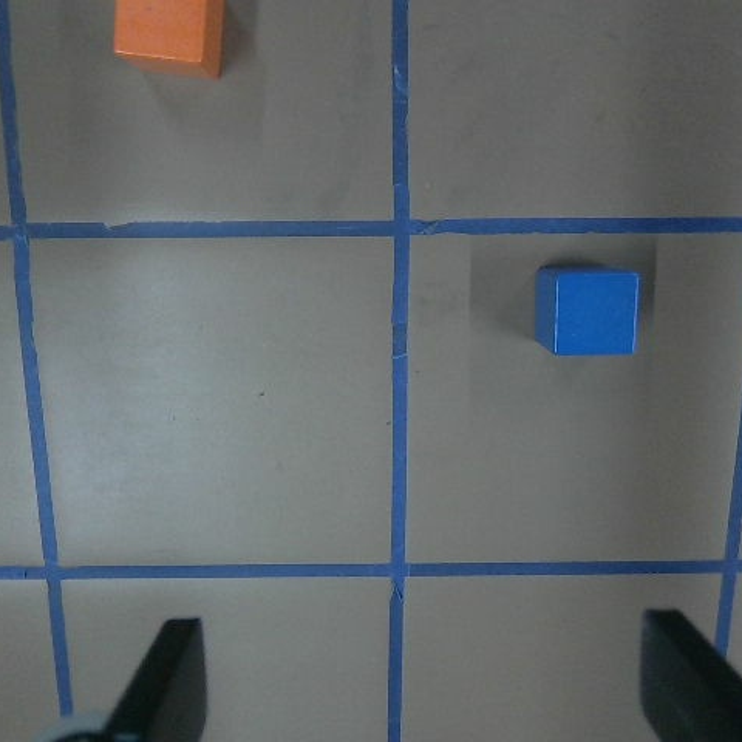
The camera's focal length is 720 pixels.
hand lateral shift for the blue block	Right by 0.116 m.
the blue block offset above or below gripper aim (wrist camera)	Up by 0.070 m.
TCP to the blue block along tool axis	0.271 m.
